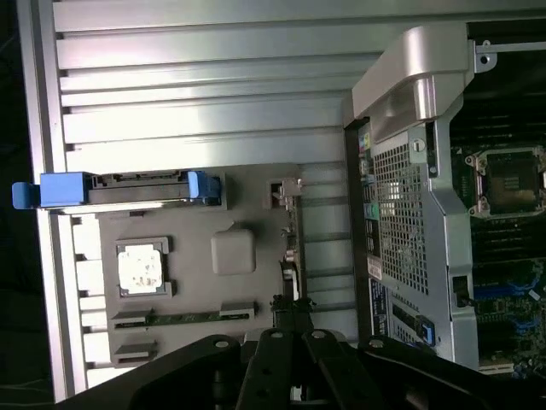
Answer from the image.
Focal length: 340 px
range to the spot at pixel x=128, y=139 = 36.6 cm
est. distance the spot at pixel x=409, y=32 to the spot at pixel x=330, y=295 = 27.0 cm
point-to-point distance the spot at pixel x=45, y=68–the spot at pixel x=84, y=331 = 29.2 cm
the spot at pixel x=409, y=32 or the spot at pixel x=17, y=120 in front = The spot at pixel x=409, y=32
